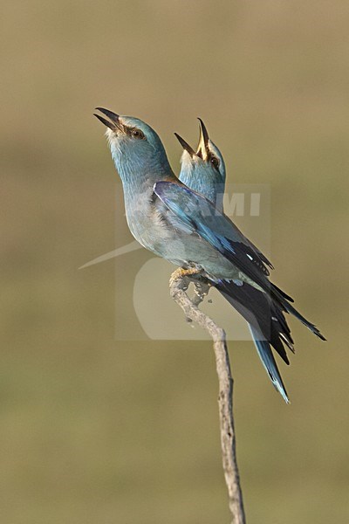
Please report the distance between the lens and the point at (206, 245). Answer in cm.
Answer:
about 175.9 centimeters
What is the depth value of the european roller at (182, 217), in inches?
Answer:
about 68.6 inches
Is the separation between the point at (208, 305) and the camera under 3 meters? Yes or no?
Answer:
yes
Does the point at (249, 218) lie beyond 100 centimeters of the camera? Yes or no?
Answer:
yes
